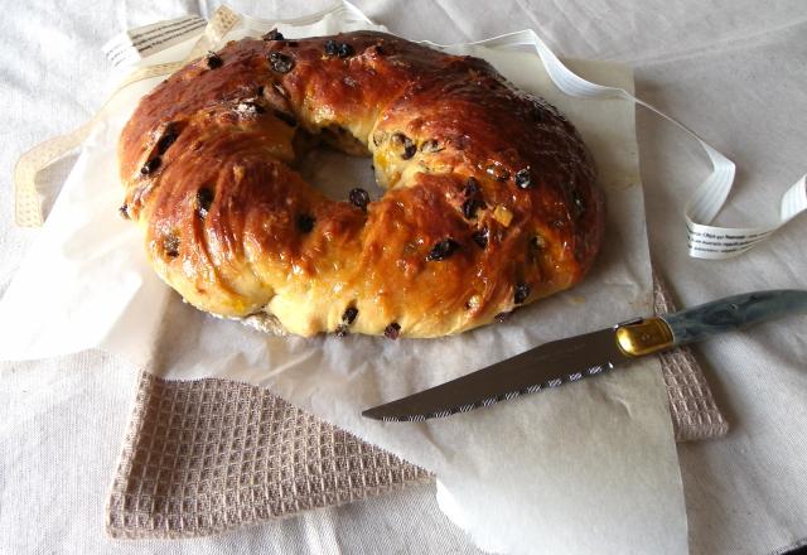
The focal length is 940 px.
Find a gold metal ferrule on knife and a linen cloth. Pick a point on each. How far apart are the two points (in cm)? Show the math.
Gold metal ferrule on knife: at (643, 336), depth ≈ 44.1 cm
Linen cloth: at (288, 454), depth ≈ 42.1 cm
Difference in the image plane ≈ 17.2 cm
Depth difference = 44.1 − 42.1 = 2.0 cm
Total distance = √(difference in the image plane² + depth difference²) = √(17.2² + 2.0²) = 17.3 cm
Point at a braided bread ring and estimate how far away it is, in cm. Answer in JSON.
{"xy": [357, 255], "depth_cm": 42.5}
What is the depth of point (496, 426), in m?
0.422
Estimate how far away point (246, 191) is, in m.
0.426
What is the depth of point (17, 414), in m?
0.462
